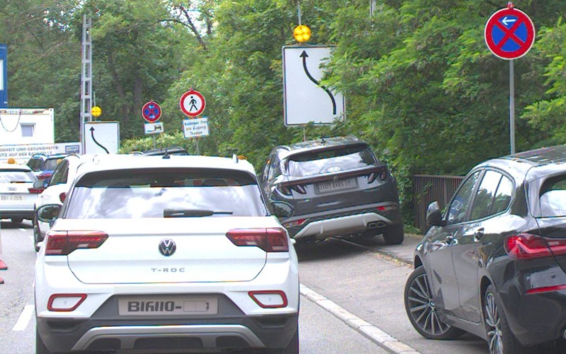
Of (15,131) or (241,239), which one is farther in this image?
(15,131)

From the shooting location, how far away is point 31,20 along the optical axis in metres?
75.8

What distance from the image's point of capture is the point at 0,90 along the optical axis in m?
75.0

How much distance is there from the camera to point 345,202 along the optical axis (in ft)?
85.6

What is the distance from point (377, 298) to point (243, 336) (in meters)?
8.31

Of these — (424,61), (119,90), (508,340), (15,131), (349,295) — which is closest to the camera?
(508,340)

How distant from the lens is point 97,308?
11.5m

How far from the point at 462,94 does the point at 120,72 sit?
47.9m

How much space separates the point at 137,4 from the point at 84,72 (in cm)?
369

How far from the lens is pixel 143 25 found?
71767 millimetres

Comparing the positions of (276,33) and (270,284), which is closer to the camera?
(270,284)

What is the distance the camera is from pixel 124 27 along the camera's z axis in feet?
221

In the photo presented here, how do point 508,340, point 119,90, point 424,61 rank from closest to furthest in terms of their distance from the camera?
point 508,340 < point 424,61 < point 119,90

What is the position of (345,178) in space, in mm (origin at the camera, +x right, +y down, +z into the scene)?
(862, 15, 26063)

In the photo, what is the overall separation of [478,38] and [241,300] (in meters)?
15.9

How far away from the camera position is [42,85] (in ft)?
249

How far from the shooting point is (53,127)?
223ft

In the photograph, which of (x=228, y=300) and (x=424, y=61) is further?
(x=424, y=61)

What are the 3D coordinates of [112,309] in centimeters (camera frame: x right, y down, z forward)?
(-105, 81, 1151)

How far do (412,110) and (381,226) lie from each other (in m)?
2.55

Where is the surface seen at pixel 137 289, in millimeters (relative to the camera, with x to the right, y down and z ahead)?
(-903, 694, 11587)

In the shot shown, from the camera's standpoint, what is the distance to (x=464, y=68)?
27.0 meters

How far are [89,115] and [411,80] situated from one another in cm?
4658
